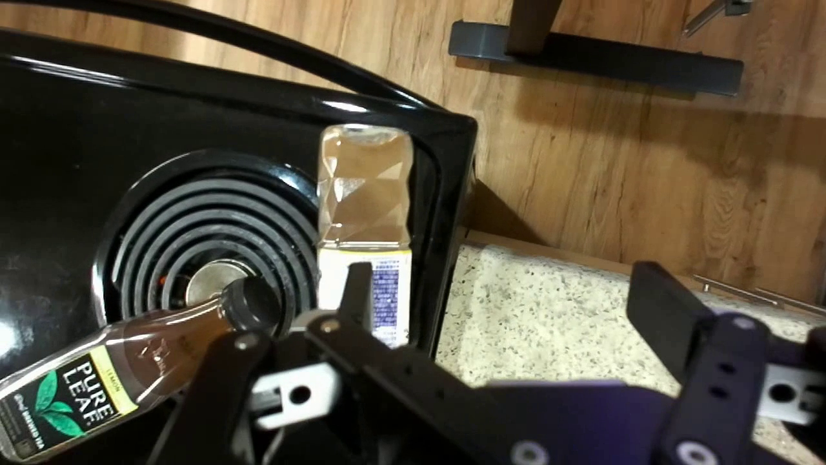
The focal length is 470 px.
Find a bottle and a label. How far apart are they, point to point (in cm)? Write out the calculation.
Bottle: pixel (104, 380), depth ≈ 31.0 cm
Label: pixel (73, 399), depth ≈ 31.6 cm
Offset across the image ≈ 2.9 cm
Depth offset = 31.6 - 31.0 = 0.6 cm
Straight-line distance = sqrt(offset across the image^2 + depth offset^2) = sqrt(2.9^2 + 0.6^2) = 3.0 cm
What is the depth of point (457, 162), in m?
0.344
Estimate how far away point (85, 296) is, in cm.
39.5
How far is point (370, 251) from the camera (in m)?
0.297
